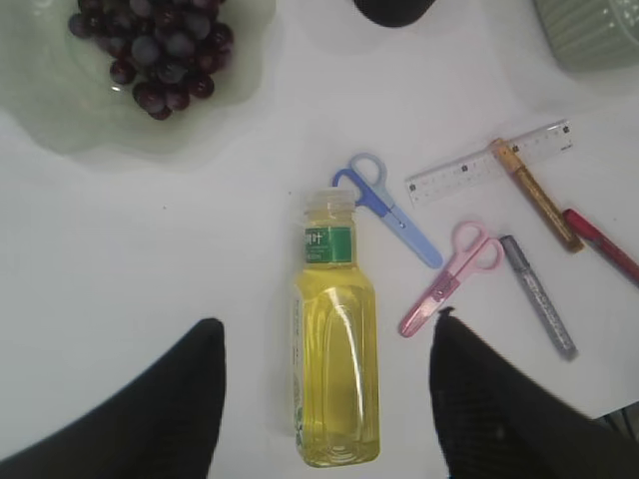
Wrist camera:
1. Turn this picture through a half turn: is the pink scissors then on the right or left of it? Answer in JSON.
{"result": "left"}
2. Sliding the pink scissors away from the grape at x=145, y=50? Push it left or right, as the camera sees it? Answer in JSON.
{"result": "right"}
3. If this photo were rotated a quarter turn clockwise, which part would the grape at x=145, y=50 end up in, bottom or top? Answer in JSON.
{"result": "top"}
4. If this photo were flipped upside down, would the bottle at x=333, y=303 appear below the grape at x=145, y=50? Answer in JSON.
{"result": "no"}
